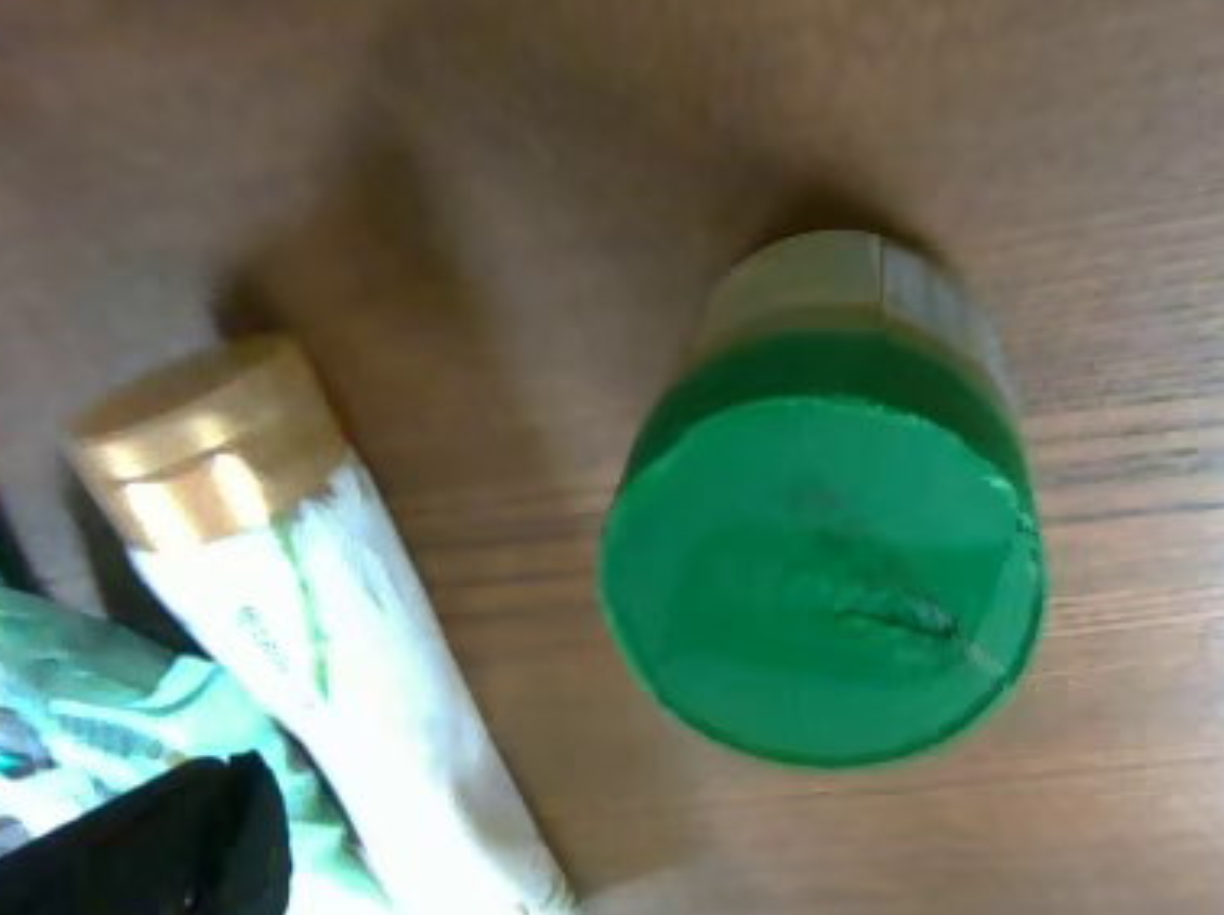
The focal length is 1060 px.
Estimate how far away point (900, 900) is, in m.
0.297
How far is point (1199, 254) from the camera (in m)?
0.210
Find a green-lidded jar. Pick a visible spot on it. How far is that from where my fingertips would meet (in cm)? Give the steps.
Where the fingertips would meet: pixel (770, 827), depth ~ 9.5 cm
Green-lidded jar: pixel (826, 540), depth ~ 15.0 cm
Forward = object depth - fingertip depth = 15.0 - 9.5 = 5.5 cm
Right of the fingertips ~ 0.8 cm
Down from the fingertips ~ -2.1 cm
Total distance = sqrt(forward**2 + right**2 + down**2) = sqrt(5.5**2 + 0.8**2 + (-2.1)**2) = 5.9 cm
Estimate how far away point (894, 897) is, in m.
0.297
